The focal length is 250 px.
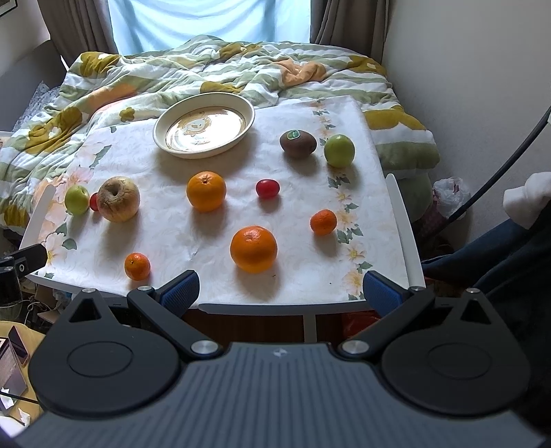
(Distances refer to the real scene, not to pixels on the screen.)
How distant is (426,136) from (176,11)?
1553 mm

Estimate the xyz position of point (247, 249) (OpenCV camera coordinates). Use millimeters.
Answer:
(-36, 43, 290)

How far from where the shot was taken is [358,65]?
1026 mm

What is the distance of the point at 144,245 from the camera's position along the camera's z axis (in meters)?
0.33

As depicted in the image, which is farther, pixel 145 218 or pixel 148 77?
pixel 148 77

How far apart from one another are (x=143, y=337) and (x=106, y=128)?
2.072ft

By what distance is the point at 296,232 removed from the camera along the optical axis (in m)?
0.35

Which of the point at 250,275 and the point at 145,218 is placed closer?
the point at 250,275

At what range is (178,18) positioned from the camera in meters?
1.17

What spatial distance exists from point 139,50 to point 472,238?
2.07m

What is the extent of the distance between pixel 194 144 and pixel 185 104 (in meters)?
0.12

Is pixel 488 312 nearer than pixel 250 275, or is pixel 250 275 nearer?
pixel 488 312

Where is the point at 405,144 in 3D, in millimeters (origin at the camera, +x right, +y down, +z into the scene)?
(335, -177, 604)

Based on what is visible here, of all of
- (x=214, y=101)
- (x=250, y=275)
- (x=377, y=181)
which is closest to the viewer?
(x=250, y=275)

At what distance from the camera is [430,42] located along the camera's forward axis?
72.9 centimetres

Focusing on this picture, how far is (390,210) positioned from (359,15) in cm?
135.4

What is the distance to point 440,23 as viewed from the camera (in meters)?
0.62

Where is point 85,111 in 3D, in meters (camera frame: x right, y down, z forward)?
(-0.832, -0.431, 0.809)

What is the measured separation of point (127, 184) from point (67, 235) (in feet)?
0.55

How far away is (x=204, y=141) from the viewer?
443 millimetres

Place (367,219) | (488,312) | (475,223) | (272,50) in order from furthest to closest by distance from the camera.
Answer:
(272,50) > (475,223) > (367,219) > (488,312)

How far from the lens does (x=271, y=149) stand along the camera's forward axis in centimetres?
43.7

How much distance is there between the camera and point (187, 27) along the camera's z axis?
1233 millimetres
